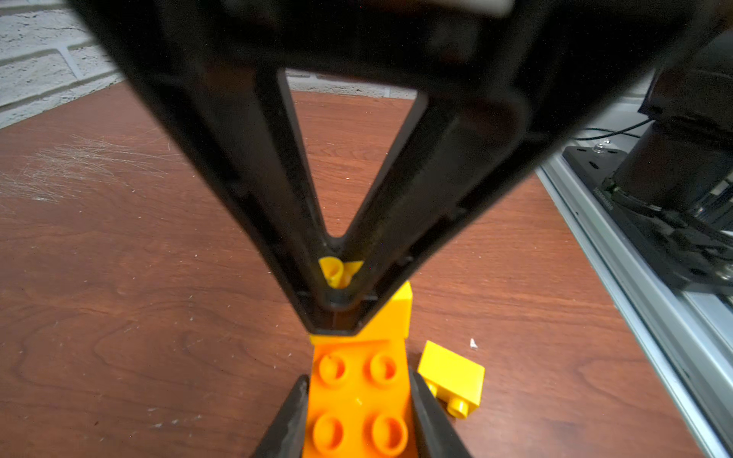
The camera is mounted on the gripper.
1. Which lateral direction should the end effector move to line up with the small yellow lego brick at pixel (x=451, y=374)?
right
2. Camera-relative depth: does the orange building block at pixel (x=360, y=409) move closer or farther to get to the small yellow lego brick at pixel (x=451, y=374)?
farther
